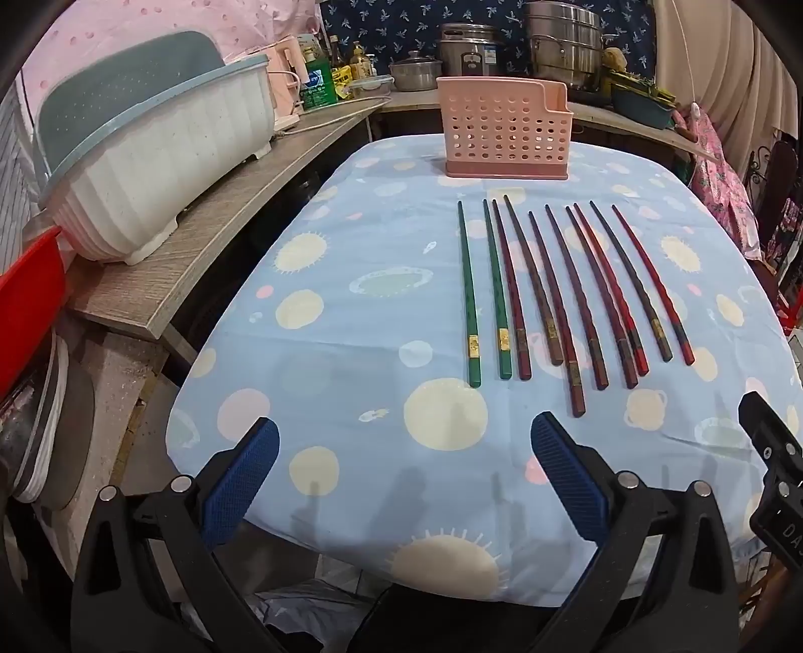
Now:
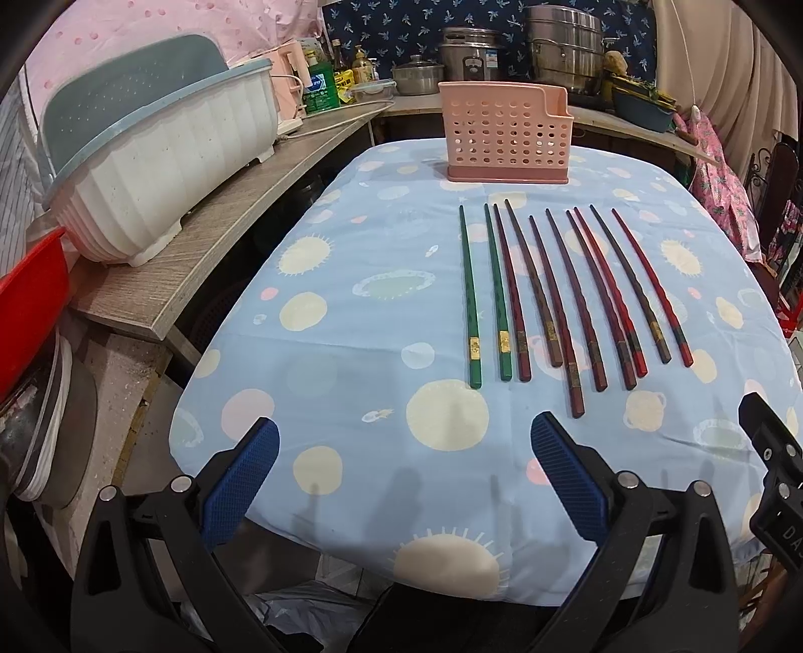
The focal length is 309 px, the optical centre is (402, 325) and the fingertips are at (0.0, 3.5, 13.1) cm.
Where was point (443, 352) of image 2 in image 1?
[441, 351]
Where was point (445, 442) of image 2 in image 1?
[443, 442]
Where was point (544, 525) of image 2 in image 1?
[545, 525]
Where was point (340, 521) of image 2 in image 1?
[338, 522]
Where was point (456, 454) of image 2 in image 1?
[455, 454]
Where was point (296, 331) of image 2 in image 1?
[292, 329]
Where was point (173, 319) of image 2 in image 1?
[168, 318]
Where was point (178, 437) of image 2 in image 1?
[175, 438]
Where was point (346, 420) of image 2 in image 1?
[344, 420]
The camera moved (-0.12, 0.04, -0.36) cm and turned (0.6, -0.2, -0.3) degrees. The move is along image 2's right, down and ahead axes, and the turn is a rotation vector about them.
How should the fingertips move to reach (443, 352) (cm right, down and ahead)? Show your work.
Same point in image 1: (441, 351)
Lens distortion: small
Corrected for the turn = (441, 351) rotated by (-0.6, 0.2, 0.3) degrees = (442, 354)
Shift in y = 354 − 352 = 2 px, too small to triangulate
Depth ≈ 22.6 cm
Right of the camera = (x − centre x) × depth / focal length = (443 − 402) × 22.6 / 309 = 3.0 cm
Down from the camera = (y − centre y) × depth / focal length = (352 − 325) × 22.6 / 309 = 2.0 cm
From the fingertips = (right, down, depth) − fingertips = (3.0, 2.0, 22.6) − (0.0, 3.5, 13.1) = (3.0, -1.5, 9.5) cm
Between the fingers? no
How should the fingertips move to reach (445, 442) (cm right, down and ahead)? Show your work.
Same point in image 1: (443, 442)
Lens distortion: small
Corrected for the turn = (443, 442) rotated by (-0.6, 0.2, 0.3) degrees = (444, 446)
Shift in y = 446 − 442 = 4 px, too small to triangulate
Depth ≈ 18.2 cm
Right of the camera ≈ 2.7 cm
Down from the camera ≈ 7.3 cm
From the fingertips = (right, down, depth) − fingertips = (2.7, 7.3, 18.2) − (0.0, 3.5, 13.1) = (2.7, 3.8, 5.1) cm
Between the fingers? no
